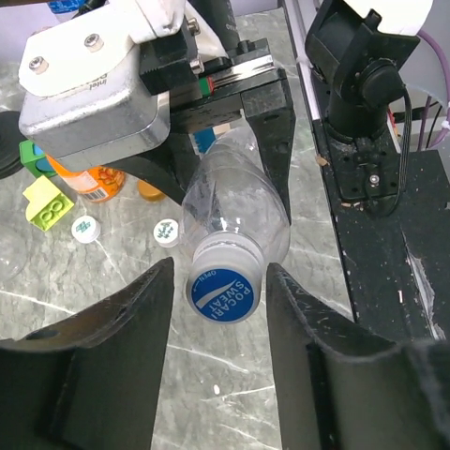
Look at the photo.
If the yellow-green block @ (47, 206) were nudged slightly leftward in the image, would it get farther sideways from the blue-white cap @ (227, 271)?
A: yes B: no
A
If a second camera were placed far out along the first camera's view direction, facing back at it, which object would it see as closer, the blue-white cap @ (227, 271) or the yellow-green block @ (47, 206)?
A: the blue-white cap B: the yellow-green block
B
Suppose an object were set at the exact midpoint of the yellow-green block @ (47, 206) and the blue-white cap @ (227, 271). Would it show up left of the yellow-green block @ (47, 206) in the image?
A: yes B: no
B
First claim: the yellow-green block @ (47, 206) is nearer the camera than the blue-white cap @ (227, 271). Second claim: the blue-white cap @ (227, 271) is nearer the camera than the yellow-green block @ (47, 206). Which is true, the second claim or the first claim?
A: the first claim B: the second claim
B
